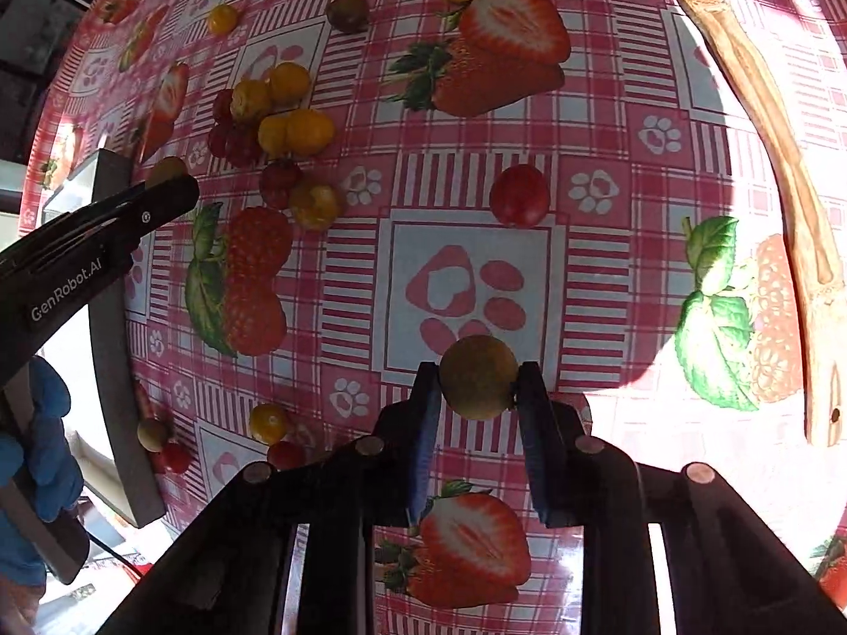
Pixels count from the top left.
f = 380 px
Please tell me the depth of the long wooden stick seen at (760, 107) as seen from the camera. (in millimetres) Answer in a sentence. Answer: The distance from the camera to the long wooden stick seen at (760, 107) is 122 millimetres.
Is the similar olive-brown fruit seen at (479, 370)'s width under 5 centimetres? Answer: Yes.
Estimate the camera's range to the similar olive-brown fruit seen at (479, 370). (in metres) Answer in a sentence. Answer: From where the picture was taken, the similar olive-brown fruit seen at (479, 370) is about 0.111 metres away.
